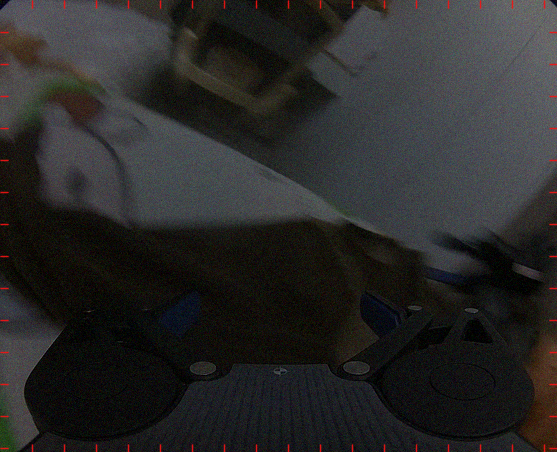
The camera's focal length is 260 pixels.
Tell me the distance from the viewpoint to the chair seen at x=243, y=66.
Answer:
82.3 centimeters
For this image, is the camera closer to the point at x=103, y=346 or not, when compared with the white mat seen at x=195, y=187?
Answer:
yes
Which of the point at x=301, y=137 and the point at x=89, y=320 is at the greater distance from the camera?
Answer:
the point at x=301, y=137
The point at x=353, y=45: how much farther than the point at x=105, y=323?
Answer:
116.9 centimeters
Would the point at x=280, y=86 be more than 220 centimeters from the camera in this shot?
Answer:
no
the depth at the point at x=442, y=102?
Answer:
82.0 centimeters
